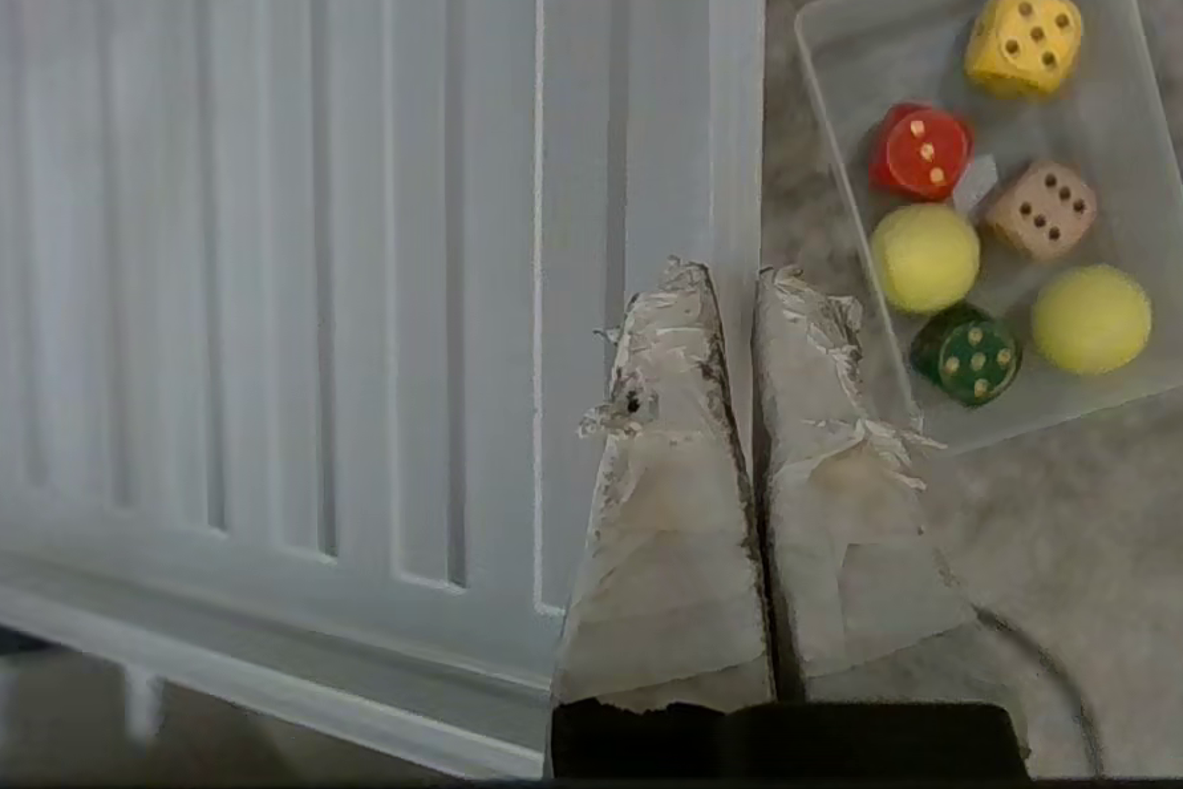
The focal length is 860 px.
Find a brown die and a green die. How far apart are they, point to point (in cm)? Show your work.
Brown die: pixel (1042, 213), depth ≈ 50.0 cm
Green die: pixel (965, 352), depth ≈ 51.2 cm
Difference across the image ≈ 9.1 cm
Depth difference = 51.2 - 50.0 = 1.2 cm
Straight-line distance = sqrt(difference across the image^2 + depth difference^2) = sqrt(9.1^2 + 1.2^2) = 9.2 cm
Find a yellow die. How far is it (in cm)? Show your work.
Location: (1019, 63)
Edges: (974, 27), (1074, 59)
Apparent size = sqrt((1074 - 974)^2 + (59 - 27)^2) = 105 px
Actual size ≈ 5.9 cm
Distance from the camera = focal length * actual size / apparent size = 860 * 5.9 / 105 = 48.3 cm
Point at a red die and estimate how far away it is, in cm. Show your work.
Location: (924, 146)
Edges: (878, 138), (964, 169)
Apparent size = sqrt((964 - 878)^2 + (169 - 138)^2) = 91 px
Actual size ≈ 5.3 cm
Distance from the camera = focal length * actual size / apparent size = 860 * 5.3 / 91 = 50.1 cm
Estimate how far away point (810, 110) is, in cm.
55.1
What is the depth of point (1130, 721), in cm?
59.7
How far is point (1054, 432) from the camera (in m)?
0.571
